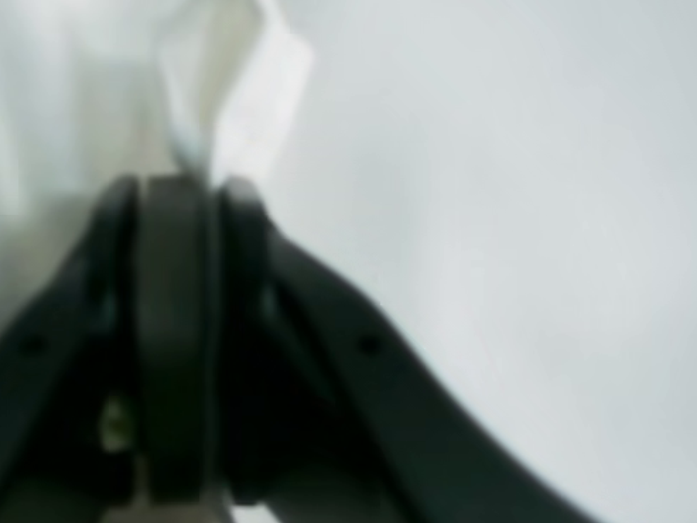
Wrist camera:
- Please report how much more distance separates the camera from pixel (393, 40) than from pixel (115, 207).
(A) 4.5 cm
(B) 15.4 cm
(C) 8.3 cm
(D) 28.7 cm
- A
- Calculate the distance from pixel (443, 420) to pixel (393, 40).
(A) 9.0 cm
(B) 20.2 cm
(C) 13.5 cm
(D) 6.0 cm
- A
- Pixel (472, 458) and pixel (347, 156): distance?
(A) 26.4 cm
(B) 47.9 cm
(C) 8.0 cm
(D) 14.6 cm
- C
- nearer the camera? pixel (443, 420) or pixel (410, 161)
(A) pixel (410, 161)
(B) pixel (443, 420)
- B
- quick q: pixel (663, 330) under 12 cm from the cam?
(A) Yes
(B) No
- B
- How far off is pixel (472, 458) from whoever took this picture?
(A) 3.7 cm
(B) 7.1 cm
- B
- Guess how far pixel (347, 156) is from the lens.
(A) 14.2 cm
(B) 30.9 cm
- A
